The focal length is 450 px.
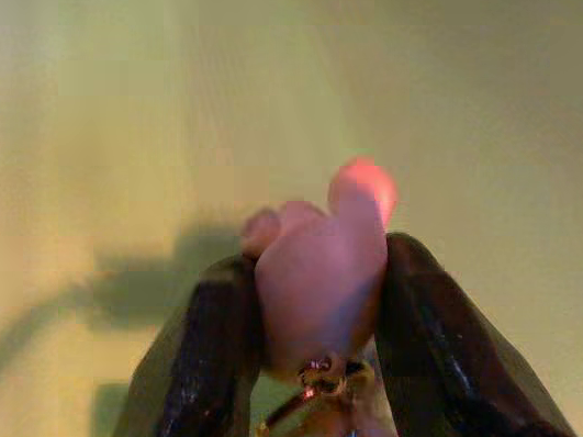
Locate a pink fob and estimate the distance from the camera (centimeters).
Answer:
[318, 278], 8.0 centimeters

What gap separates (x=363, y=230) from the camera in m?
0.09

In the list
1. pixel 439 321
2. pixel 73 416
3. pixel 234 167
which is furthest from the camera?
pixel 234 167

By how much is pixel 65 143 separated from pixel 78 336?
0.08 metres

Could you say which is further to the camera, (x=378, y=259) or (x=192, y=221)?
(x=192, y=221)

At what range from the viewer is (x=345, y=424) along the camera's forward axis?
0.09 m

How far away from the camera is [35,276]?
0.14 m

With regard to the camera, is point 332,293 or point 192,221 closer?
point 332,293

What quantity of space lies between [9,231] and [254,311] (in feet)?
0.37

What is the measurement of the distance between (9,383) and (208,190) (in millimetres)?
91

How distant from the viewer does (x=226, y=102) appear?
0.20 m

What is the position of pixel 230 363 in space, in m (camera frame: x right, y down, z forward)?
(-0.009, 0.021, 0.065)

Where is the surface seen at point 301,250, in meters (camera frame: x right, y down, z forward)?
(0.002, 0.006, 0.083)

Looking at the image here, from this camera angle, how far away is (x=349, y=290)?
0.08 m

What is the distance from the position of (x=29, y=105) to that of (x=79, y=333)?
100mm

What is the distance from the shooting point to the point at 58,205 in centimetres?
15.5

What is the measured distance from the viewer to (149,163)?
17.2 cm

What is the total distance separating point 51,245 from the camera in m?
0.15
